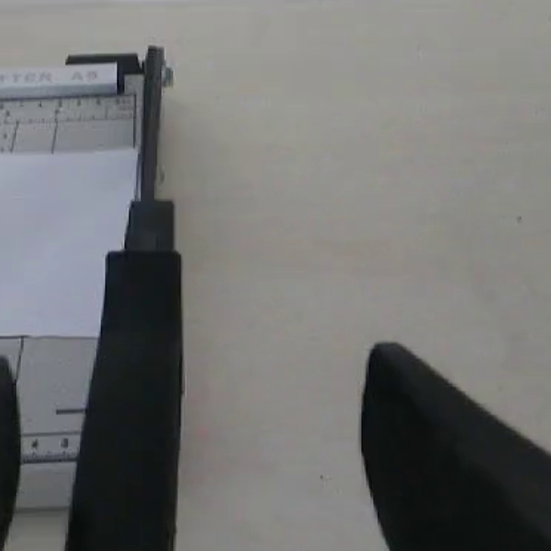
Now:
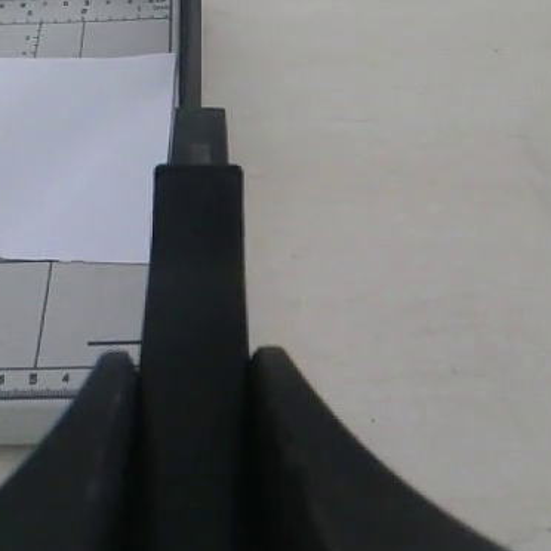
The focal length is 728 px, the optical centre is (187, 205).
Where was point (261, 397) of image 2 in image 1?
on the gripper
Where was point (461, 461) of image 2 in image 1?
hidden
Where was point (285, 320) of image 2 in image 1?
[238, 389]
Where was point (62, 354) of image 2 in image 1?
[32, 422]
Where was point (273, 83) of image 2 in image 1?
[229, 173]
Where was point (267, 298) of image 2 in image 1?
[222, 369]
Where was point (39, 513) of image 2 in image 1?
on the gripper
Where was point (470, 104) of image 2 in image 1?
[404, 190]
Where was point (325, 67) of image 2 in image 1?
[275, 158]
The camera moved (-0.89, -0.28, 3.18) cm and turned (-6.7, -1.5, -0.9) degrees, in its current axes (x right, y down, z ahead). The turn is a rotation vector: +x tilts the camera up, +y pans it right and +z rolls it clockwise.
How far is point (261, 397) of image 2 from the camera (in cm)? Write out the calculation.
In image 1: it moves with the camera, so can't triangulate
Depth ≈ 9.6 cm
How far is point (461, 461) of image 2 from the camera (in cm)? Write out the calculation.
In image 1: hidden, so can't triangulate
Depth ≈ 24.4 cm
